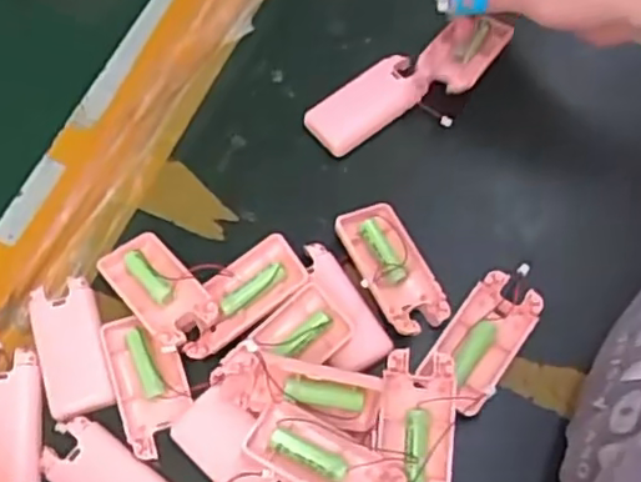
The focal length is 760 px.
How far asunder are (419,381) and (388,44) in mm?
268

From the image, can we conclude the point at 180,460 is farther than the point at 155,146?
No

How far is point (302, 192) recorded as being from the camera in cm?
54.8

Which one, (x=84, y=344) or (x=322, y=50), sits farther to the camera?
(x=322, y=50)

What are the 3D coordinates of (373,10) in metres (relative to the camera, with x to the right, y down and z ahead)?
(0.042, -0.184, 0.609)

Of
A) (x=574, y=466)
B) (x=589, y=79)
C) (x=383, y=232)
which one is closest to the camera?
(x=574, y=466)

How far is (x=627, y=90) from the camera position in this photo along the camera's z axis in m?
0.57

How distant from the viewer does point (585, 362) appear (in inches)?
20.96

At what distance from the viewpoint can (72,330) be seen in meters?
0.50

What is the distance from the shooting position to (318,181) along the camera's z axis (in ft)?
1.80

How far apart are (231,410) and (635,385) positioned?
0.23m

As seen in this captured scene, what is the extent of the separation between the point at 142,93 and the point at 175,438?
0.26 m

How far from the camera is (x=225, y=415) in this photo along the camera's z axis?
1.515ft

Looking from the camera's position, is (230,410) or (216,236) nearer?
(230,410)

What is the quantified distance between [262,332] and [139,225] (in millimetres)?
126

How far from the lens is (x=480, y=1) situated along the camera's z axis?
0.51m

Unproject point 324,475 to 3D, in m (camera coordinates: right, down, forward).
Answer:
(0.003, 0.136, 0.436)

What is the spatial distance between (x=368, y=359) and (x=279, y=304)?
6.7 centimetres

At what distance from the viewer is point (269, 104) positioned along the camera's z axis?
583 millimetres

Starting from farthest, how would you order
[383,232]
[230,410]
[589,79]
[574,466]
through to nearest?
[589,79], [383,232], [230,410], [574,466]

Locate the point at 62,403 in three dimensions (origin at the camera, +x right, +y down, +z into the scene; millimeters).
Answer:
(-166, 105, 483)

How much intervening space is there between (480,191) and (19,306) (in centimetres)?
33.6

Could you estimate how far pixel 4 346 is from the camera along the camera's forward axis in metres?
0.50
